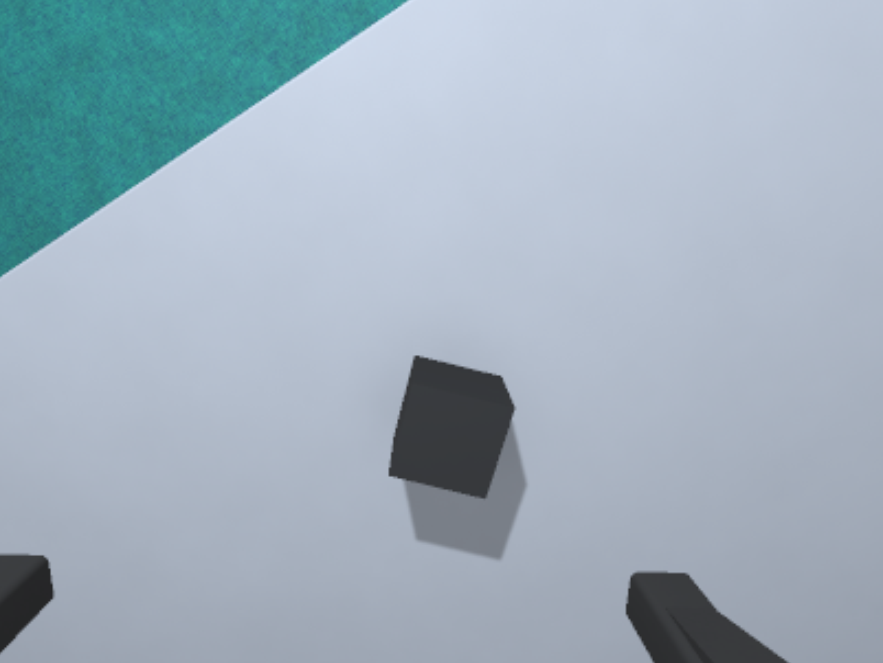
**Please find the distance between the spot at [396, 104] and the gripper's fingertips. I need it in m. Just the number.**
0.254

**Could you tell me the side and height adjustment to line the gripper up with the spot at [743, 53]? I need it in m. Just the number. Positive means right and up.**
[0.170, 0.135]

**How far is it from the fingertips to the cube at [451, 426]? I need it in m. Just the number.**
0.188

